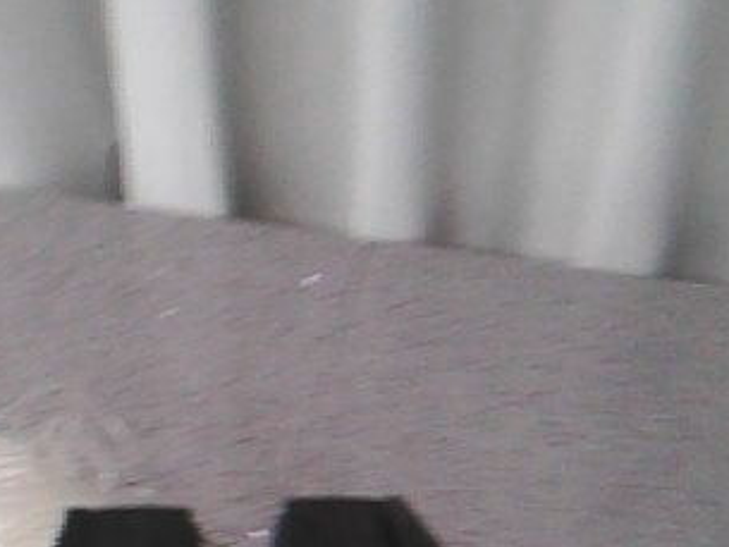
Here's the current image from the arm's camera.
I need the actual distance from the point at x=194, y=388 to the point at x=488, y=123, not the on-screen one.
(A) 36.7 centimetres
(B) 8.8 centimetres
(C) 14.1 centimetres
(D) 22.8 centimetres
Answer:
D
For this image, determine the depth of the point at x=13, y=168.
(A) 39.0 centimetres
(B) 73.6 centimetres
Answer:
B
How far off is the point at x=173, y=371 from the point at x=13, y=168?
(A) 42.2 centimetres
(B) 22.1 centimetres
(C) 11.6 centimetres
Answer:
B
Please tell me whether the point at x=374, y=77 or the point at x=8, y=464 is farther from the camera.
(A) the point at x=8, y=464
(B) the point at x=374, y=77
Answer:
B
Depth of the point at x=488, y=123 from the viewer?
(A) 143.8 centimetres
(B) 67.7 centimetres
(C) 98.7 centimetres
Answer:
B
